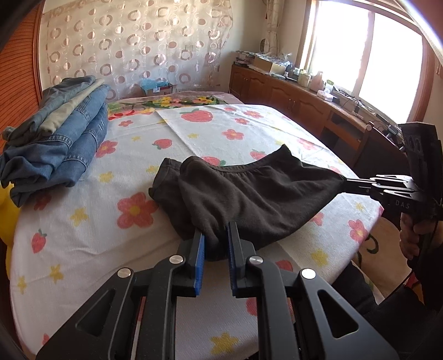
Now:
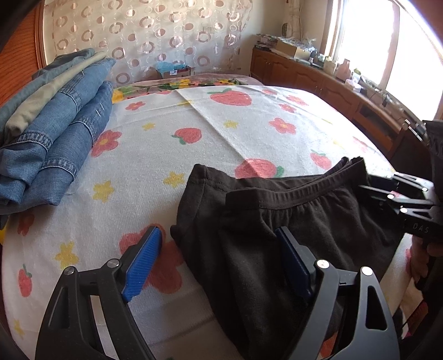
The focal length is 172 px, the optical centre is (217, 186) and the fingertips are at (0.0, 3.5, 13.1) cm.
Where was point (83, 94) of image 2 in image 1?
[91, 113]
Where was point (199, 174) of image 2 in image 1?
[166, 162]
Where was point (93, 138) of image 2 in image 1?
[97, 145]
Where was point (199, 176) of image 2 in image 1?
[166, 163]
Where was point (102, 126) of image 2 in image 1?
[102, 137]
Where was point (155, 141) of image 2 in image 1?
[140, 148]
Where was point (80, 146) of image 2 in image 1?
[90, 148]
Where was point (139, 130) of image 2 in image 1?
[129, 140]
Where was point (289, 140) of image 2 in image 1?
[235, 144]
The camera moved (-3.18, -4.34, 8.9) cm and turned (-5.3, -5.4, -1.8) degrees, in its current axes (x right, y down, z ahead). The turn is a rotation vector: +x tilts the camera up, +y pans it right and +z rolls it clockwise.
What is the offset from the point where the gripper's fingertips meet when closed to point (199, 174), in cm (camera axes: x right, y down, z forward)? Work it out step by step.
Same point in image 1: (166, 162)
Lens distortion: small
Without the rotation = (166, 162) rotated by (5.3, 5.4, 1.8) degrees = (183, 145)
Shift in y = 145 − 174 = -29 px
Pixels from centre = 145 − 186 = -41 px
Depth = (focal length × move down − pixels from centre × move ahead) / shift = (172 × (-4.34) − (-41) × 8.9) / (-29) = (-746.48 − (-364.9)) / (-29) = -381.58 / (-29) = 13.2 cm
Right of the camera = (x − centre x) × depth / focal length = (199 − 217) × 13.2 / 172 = -1.4 cm
Down from the camera = (y − centre y) × depth / focal length = (174 − 186) × 13.2 / 172 = -0.9 cm
Offset = (right, down, depth) − fingertips = (-1.4, -0.9, 13.2) − (0.0, 3.5, 13.1) = (-1.4, -4.4, 0.1) cm
Between the fingers? no
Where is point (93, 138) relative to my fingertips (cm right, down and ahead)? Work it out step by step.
Same point in image 1: (97, 145)
Lens distortion: too large to triangulate
Depth by eye ≈ 17.4 cm
Right of the camera ≈ -16.1 cm
Down from the camera ≈ -6.3 cm
Offset = (right, down, depth) − fingertips = (-16.1, -6.3, 17.4) − (0.0, 3.5, 13.1) = (-16.1, -9.8, 4.3) cm
Between the fingers? no
